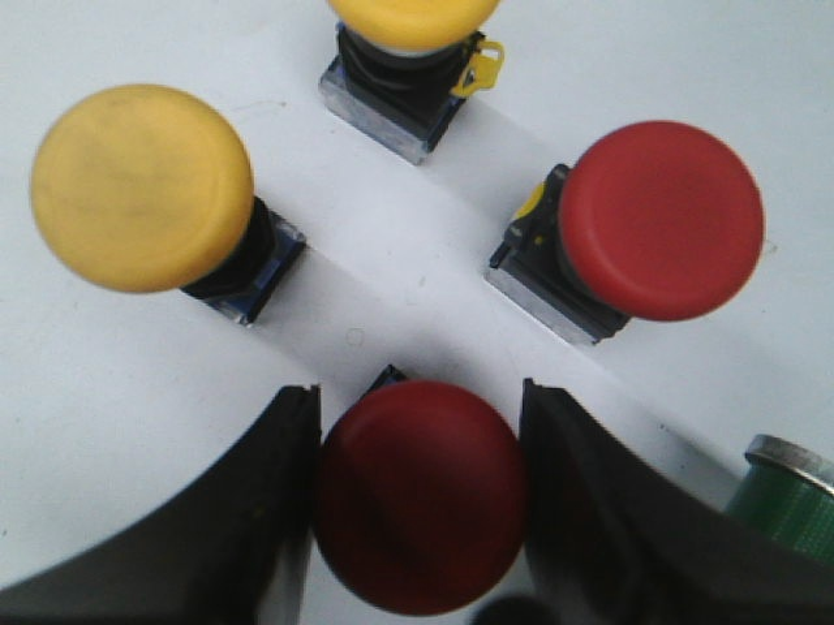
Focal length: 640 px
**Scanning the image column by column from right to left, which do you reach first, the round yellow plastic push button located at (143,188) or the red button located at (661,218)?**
the red button

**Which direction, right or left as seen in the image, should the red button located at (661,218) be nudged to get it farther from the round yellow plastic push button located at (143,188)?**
right

